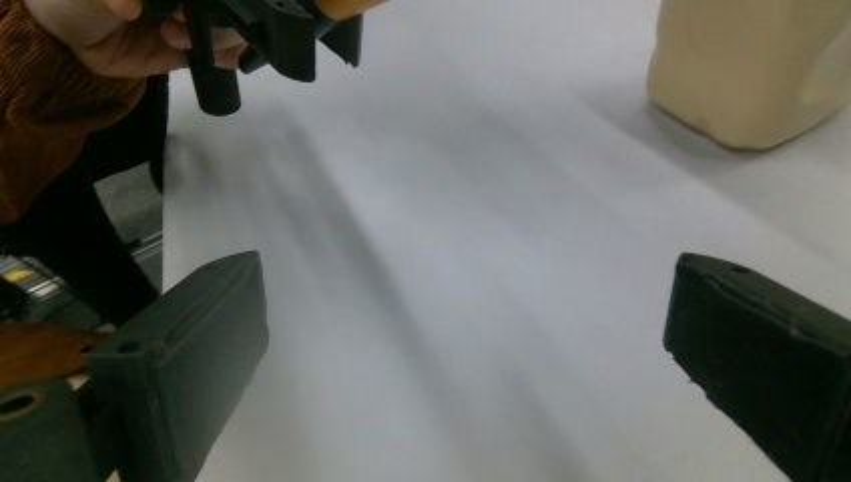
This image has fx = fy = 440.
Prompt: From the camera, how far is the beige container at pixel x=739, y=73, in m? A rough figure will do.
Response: Maybe 0.20 m.

